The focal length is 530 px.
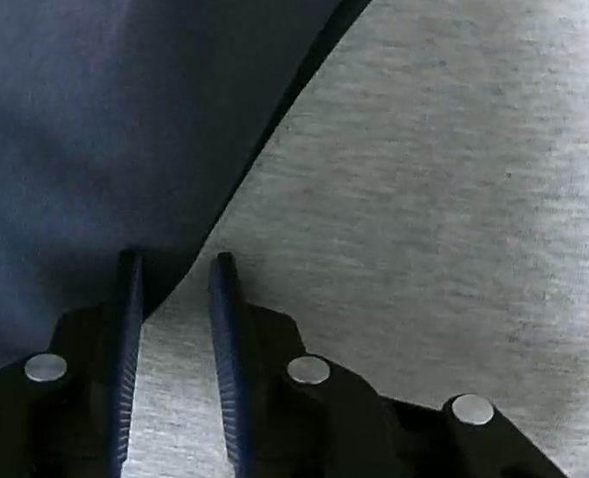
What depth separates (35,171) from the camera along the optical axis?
0.108 m

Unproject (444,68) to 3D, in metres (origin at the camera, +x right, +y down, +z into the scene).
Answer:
(0.030, -0.030, 0.096)

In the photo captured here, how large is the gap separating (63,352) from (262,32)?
69mm

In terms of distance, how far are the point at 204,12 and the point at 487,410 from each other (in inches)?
3.43

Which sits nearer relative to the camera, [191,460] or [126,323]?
[126,323]

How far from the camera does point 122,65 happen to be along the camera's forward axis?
0.100 meters

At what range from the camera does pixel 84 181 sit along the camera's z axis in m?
0.107

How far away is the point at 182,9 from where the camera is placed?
9.6 cm

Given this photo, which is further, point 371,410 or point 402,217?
point 402,217

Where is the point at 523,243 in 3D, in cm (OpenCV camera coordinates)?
(4.4, 0.3, 9.6)

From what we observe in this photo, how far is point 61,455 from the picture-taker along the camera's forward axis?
0.065m

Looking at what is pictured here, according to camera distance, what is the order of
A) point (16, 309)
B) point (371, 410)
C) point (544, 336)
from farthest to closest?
point (16, 309), point (544, 336), point (371, 410)

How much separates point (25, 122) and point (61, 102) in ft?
0.035

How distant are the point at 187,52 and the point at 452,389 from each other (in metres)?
0.085

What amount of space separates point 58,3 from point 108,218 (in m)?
0.050

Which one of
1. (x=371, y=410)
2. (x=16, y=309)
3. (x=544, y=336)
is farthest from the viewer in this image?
(x=16, y=309)

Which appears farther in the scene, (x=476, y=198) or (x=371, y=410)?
(x=476, y=198)

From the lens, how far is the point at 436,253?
0.328ft

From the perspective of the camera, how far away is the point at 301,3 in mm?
97

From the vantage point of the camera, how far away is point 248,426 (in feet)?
0.242

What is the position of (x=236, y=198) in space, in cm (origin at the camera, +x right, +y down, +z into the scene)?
(-1.1, -0.8, 10.6)

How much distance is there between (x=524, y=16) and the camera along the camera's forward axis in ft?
0.298
